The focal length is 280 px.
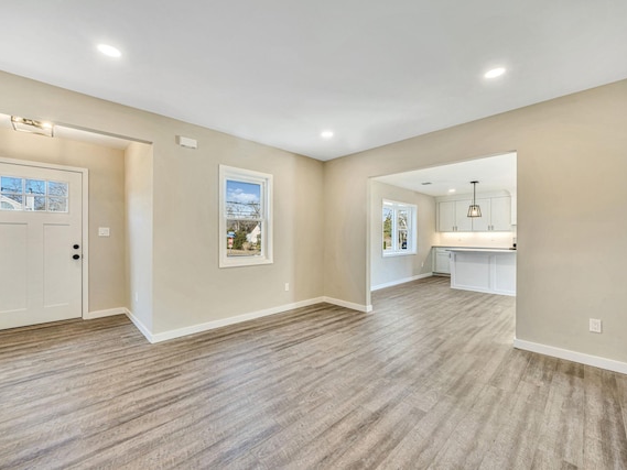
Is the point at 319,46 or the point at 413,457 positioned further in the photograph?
the point at 319,46

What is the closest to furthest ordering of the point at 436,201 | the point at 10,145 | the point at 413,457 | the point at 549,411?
1. the point at 413,457
2. the point at 549,411
3. the point at 10,145
4. the point at 436,201

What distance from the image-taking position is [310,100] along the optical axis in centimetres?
291

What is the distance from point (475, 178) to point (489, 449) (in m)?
5.79

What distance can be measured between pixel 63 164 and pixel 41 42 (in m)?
2.58

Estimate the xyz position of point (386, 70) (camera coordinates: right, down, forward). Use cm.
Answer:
(61, -139, 238)

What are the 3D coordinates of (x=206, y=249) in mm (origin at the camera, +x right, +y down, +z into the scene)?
(-1413, 188, 3732)

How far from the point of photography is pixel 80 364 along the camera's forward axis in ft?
8.98

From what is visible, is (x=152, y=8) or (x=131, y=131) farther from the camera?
(x=131, y=131)

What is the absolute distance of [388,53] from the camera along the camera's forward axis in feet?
7.05

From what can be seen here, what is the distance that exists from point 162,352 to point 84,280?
86.8 inches

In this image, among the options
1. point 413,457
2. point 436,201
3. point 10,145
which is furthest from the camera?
point 436,201

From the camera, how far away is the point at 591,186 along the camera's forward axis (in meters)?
2.66

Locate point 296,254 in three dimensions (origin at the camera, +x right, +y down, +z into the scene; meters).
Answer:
(-0.28, 0.34, 4.83)

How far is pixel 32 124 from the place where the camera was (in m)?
3.31

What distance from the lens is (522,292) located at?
305 centimetres

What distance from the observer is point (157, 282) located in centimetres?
332

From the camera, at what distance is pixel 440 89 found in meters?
2.66

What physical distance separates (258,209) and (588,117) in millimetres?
3964

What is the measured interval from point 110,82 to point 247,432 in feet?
10.2

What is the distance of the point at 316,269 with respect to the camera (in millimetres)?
5156

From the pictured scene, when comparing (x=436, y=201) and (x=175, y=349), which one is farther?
(x=436, y=201)

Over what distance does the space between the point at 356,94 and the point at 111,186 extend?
13.1 feet
